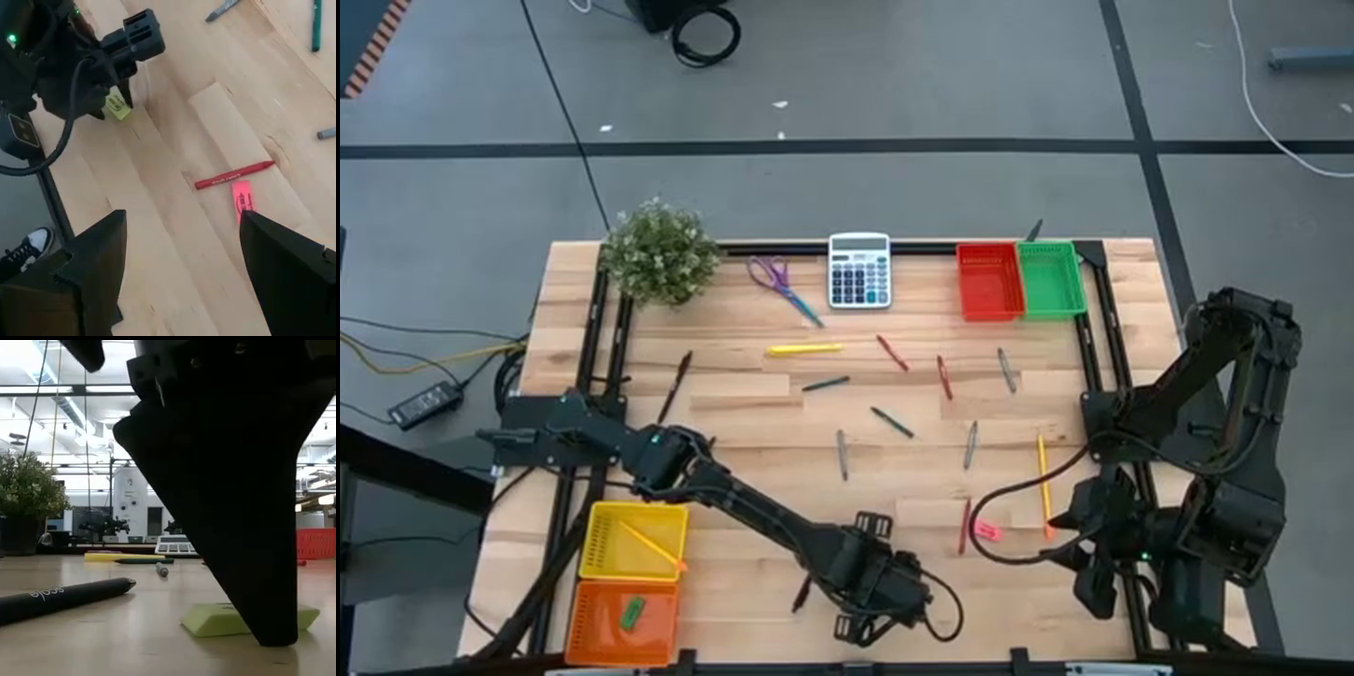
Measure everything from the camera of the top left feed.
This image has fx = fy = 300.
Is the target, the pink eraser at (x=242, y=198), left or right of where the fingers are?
Right.

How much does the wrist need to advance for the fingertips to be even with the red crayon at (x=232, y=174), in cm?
About 21.0 centimetres.

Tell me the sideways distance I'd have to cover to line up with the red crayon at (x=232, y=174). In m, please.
Right 0.070 metres.

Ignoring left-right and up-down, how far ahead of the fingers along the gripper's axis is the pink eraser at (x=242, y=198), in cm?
About 19.1 centimetres.

